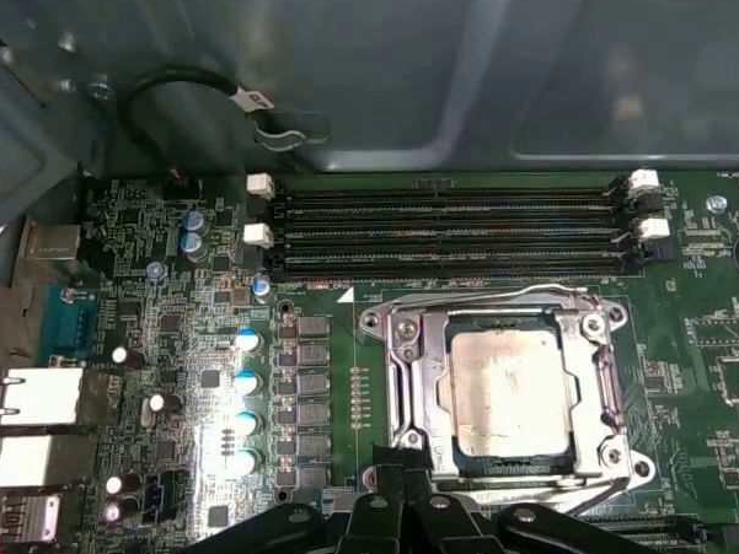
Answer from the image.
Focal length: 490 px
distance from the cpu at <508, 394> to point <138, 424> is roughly 132mm
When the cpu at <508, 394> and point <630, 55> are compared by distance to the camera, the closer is point <630, 55>.
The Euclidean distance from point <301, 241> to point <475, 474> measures 106mm.
